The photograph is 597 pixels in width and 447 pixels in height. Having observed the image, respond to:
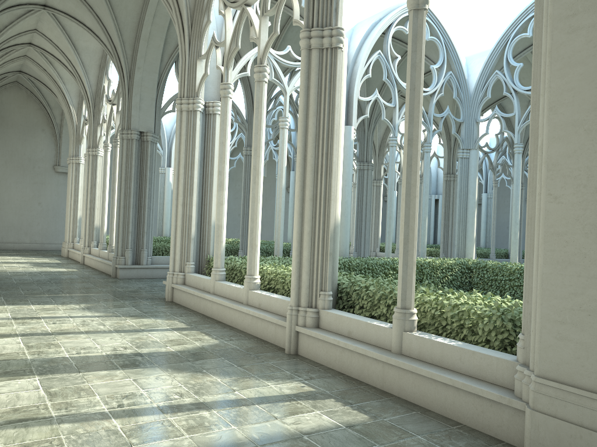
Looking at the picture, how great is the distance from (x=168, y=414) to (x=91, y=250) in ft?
49.0

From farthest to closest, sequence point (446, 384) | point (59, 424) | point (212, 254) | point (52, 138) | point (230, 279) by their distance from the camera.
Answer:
point (52, 138) > point (212, 254) > point (230, 279) > point (446, 384) > point (59, 424)

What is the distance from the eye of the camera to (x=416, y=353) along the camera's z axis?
4.96 meters

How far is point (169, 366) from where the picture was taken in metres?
5.60

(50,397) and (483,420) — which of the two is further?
(50,397)

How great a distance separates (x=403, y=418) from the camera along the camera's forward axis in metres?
4.36

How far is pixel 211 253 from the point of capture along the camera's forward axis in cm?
1046

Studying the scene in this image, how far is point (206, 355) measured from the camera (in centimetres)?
615

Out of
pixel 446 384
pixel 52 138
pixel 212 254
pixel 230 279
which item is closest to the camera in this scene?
pixel 446 384

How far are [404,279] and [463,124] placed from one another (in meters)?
10.9

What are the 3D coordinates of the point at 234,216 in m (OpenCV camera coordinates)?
(-3.74, -0.42, 30.05)

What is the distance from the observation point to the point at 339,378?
214 inches

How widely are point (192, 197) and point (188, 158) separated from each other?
0.79 m

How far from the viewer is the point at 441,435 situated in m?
4.03

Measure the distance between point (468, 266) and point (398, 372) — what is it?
9242 mm

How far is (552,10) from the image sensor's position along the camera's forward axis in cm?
370

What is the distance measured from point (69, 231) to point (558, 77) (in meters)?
20.6

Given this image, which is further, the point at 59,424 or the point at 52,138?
the point at 52,138

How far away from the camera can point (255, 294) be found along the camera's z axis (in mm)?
7749

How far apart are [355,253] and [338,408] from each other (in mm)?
14357

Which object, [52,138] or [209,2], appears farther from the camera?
[52,138]

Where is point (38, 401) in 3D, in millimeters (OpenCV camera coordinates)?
(-2206, 1510, 4382)

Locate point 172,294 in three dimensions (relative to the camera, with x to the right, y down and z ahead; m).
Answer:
(-2.50, 1.41, 10.30)
